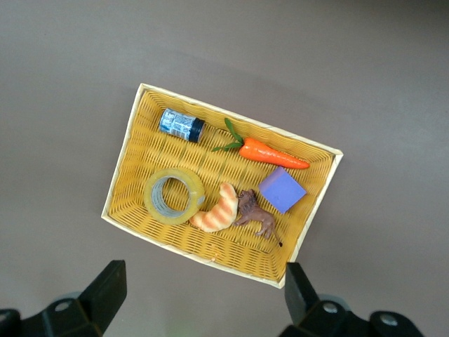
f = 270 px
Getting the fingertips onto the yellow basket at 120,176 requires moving 0.194 metres left, 0.003 metres up and 0.374 metres forward.
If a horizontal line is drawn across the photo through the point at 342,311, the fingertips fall above it.
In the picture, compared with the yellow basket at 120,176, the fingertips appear lower.
